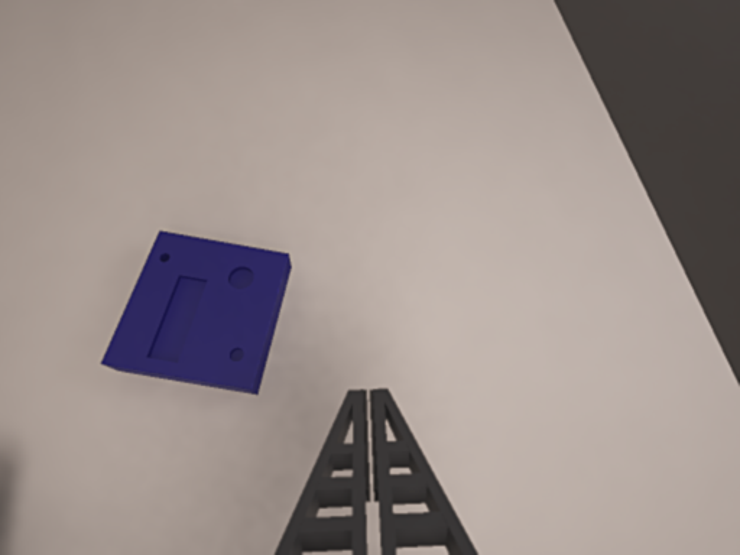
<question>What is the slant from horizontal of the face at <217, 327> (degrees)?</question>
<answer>0</answer>
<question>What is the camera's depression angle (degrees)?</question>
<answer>65</answer>
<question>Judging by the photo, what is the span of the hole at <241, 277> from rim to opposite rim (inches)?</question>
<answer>0.6</answer>
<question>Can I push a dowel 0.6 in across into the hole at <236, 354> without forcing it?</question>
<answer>no</answer>
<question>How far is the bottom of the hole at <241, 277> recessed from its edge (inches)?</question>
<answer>0.2</answer>
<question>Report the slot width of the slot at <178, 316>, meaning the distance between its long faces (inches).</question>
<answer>0.7</answer>
